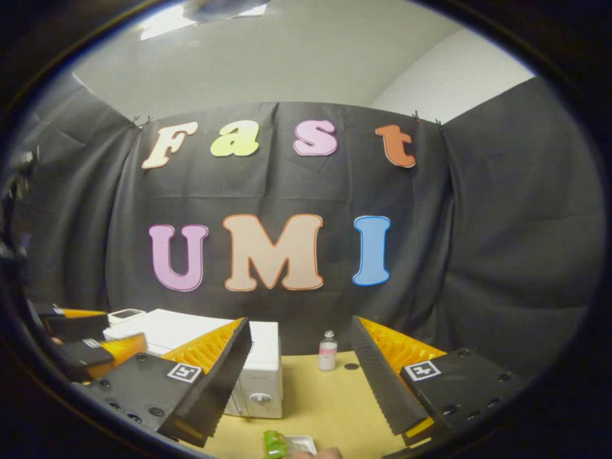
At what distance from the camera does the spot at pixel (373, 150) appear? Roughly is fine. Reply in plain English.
The depth is 0.87 m.
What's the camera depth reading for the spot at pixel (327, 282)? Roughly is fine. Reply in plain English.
The spot at pixel (327, 282) sits about 0.77 m away.
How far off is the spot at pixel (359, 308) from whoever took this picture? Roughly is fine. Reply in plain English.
About 0.76 m from the camera.
